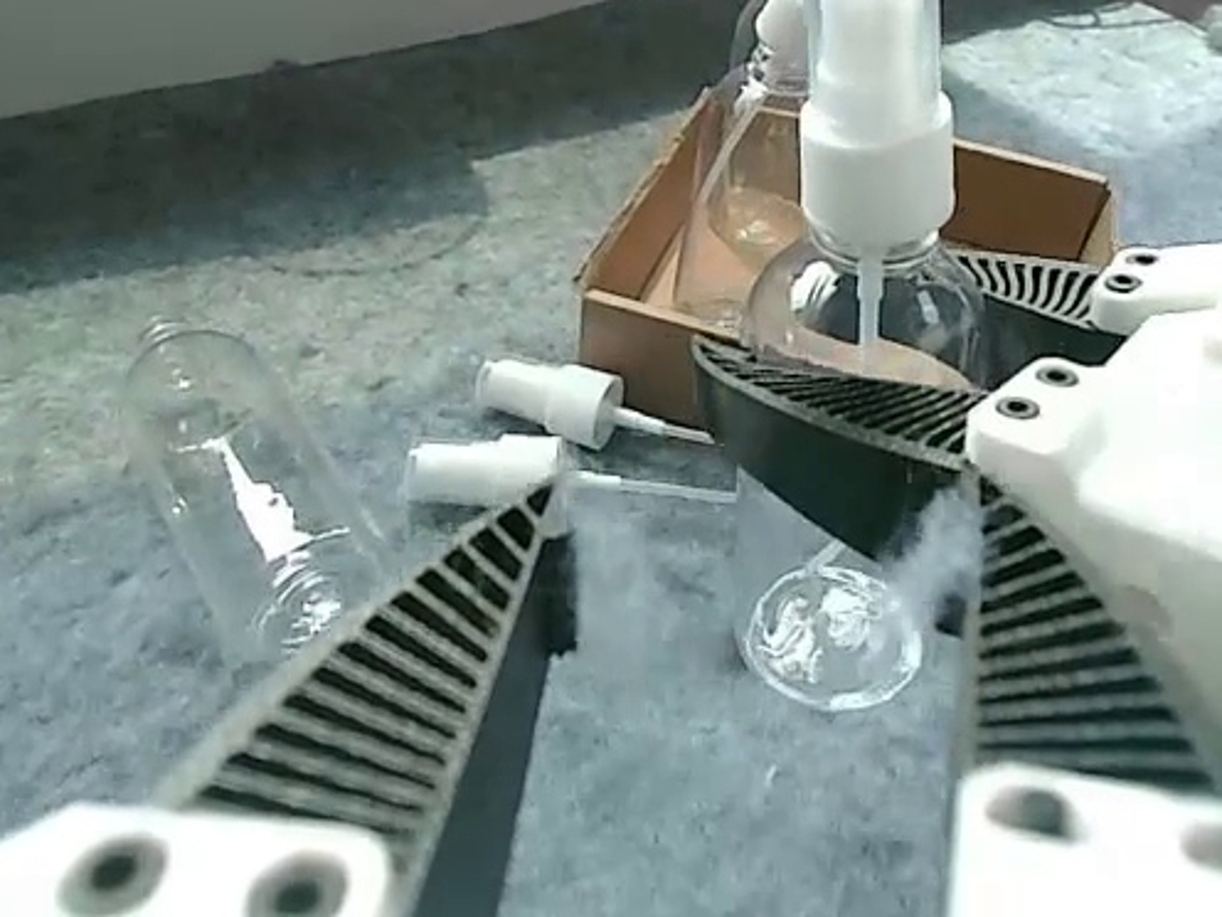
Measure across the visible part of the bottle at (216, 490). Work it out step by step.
Actual span ≈ 4.5 cm
Endpoints: (163, 518), (314, 441)
Span in pixels = √((314 − 163)² + (518 − 441)²) = 169 px
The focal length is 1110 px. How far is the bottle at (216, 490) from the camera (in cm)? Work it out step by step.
Depth = focal length × actual span ÷ span in pixels = 1110 × 4.5 ÷ 169 = 29.6 cm
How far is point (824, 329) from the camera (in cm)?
17.9
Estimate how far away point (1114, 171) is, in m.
0.499
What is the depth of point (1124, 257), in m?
0.176
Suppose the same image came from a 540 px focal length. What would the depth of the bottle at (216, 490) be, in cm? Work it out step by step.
Depth = focal length × actual span ÷ span in pixels = 540 × 4.5 ÷ 169 = 14.4 cm
